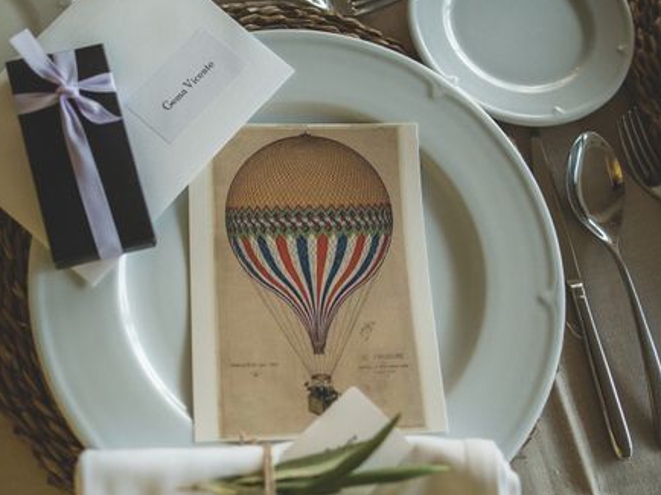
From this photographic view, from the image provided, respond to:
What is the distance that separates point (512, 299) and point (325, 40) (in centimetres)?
26

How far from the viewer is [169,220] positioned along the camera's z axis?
1.81ft

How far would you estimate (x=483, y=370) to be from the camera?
1.76 feet

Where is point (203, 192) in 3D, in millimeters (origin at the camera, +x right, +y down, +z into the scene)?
(-102, -44, 558)

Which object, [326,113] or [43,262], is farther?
[326,113]

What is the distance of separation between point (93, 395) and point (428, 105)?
1.15 ft

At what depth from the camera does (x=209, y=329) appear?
0.53 meters

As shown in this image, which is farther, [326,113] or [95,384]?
[326,113]

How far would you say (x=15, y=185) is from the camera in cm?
50

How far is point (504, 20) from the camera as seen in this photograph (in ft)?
2.21

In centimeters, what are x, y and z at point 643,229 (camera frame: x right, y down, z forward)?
(28, -2, 66)

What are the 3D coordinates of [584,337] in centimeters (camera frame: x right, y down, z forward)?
(21, 8, 61)

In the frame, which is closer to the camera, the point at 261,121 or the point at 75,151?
the point at 75,151

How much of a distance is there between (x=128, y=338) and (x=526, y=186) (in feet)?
1.10

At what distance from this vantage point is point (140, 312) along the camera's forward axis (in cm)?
52

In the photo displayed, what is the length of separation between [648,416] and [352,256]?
286 mm

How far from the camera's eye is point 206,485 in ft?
1.41

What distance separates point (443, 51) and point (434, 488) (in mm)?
384

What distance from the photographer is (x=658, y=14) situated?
0.68m

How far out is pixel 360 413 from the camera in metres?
0.48

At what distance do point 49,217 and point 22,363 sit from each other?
11 centimetres
